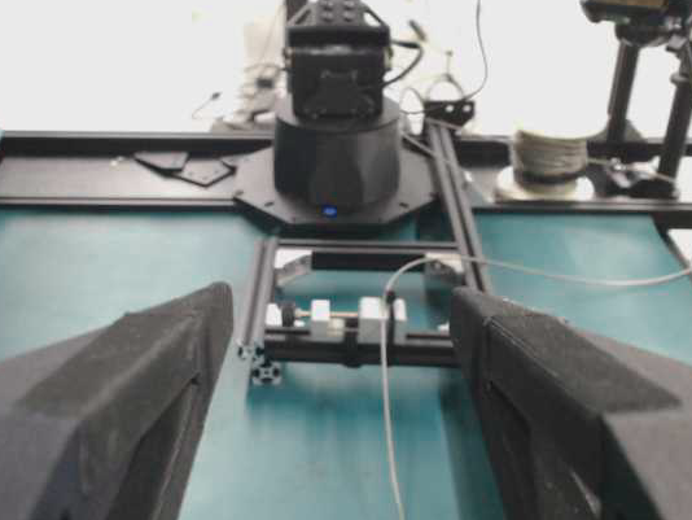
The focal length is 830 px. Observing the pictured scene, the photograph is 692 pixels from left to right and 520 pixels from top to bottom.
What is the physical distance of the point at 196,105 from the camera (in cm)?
106.0

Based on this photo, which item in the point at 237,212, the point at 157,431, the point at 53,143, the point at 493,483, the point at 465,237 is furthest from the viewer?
the point at 53,143

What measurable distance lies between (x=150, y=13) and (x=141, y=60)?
0.612 feet

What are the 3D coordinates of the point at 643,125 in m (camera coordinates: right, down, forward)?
(0.374, -0.169, 1.046)

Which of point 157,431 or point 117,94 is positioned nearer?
point 157,431

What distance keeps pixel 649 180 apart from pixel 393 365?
0.448 m

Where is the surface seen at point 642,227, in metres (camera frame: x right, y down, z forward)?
(0.291, -0.032, 0.818)

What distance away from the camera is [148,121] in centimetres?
100.6

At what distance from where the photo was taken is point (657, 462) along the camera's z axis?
0.295 ft

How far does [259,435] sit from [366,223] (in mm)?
279

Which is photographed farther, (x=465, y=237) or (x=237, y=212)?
(x=237, y=212)

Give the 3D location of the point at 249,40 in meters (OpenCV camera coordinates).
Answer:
(-0.148, -0.336, 1.264)

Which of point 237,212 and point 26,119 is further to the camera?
point 26,119

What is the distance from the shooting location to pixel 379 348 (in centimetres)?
58.7

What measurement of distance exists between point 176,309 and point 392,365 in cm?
46.5

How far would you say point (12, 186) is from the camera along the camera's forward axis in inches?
33.48

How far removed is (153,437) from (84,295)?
0.578 metres

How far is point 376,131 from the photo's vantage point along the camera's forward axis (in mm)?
764

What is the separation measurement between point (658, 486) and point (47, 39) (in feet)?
4.351

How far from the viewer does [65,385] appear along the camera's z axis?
0.099 meters

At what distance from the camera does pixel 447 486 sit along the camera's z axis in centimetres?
50.9

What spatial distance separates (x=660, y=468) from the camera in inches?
3.54

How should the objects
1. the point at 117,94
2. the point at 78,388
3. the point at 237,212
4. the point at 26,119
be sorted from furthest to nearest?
the point at 117,94 > the point at 26,119 > the point at 237,212 > the point at 78,388
